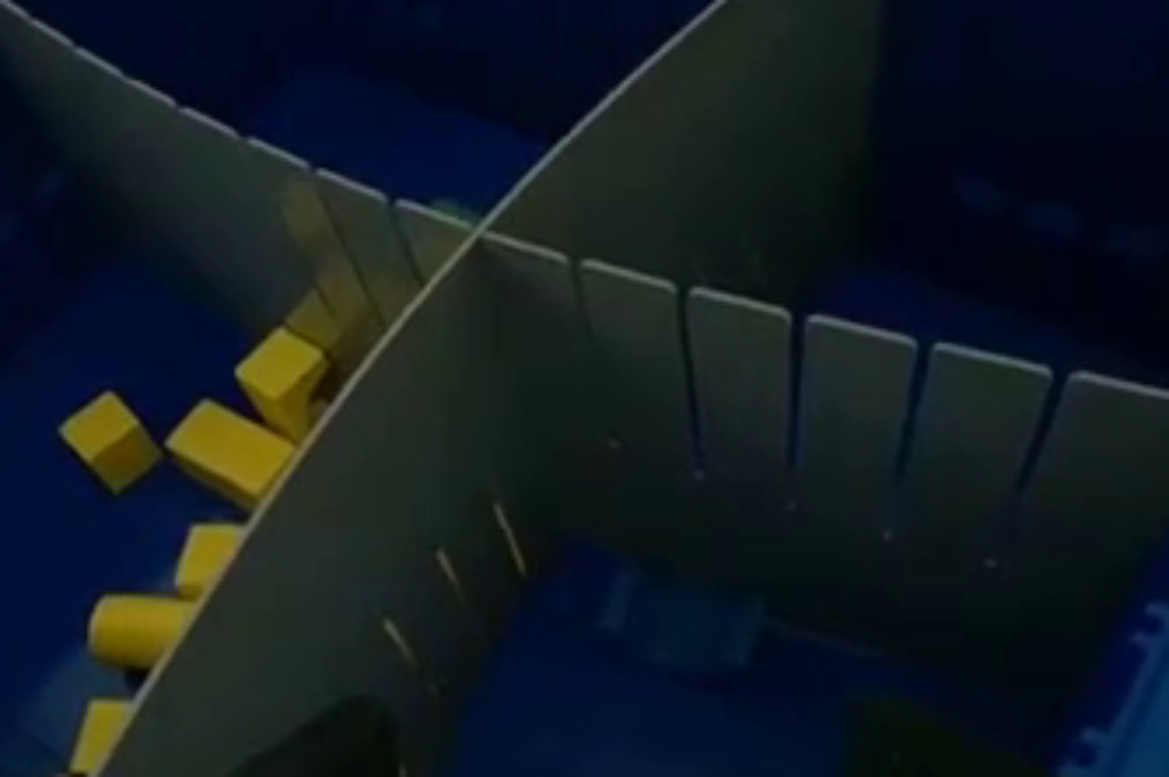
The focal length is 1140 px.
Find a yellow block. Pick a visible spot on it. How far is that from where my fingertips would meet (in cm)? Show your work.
Where the fingertips would meet: pixel (627, 750), depth: about 11.0 cm
Yellow block: pixel (106, 435), depth: about 52.7 cm
Forward = object depth - fingertip depth = 52.7 - 11.0 = 41.7 cm
Right of the fingertips: about -20.4 cm
Down from the fingertips: about -7.3 cm
Straight-line distance = sqrt(forward^2 + right^2 + down^2) = sqrt(41.7^2 + (-20.4)^2 + (-7.3)^2) = 47.0 cm
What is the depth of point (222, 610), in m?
0.285
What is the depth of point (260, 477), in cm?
50.1
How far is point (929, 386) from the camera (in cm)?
28.8
